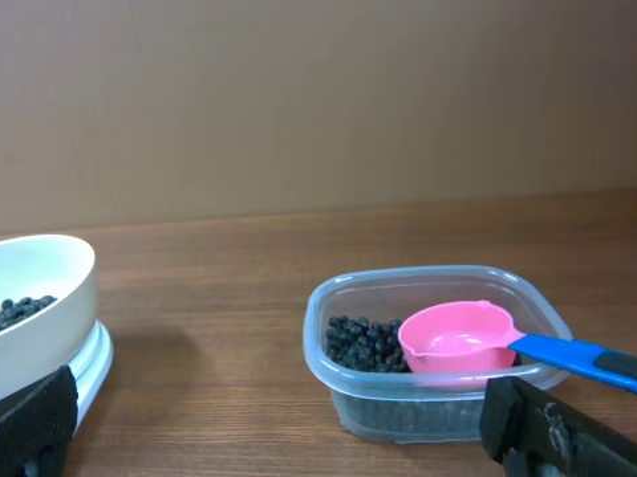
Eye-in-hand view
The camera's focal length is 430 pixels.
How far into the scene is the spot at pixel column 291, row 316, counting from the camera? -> Looks like 16.3 inches.
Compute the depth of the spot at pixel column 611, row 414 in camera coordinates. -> Maybe 11.8 inches.
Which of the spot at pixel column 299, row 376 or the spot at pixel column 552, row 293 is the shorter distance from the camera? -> the spot at pixel column 299, row 376
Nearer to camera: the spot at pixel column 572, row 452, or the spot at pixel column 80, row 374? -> Going with the spot at pixel column 572, row 452.
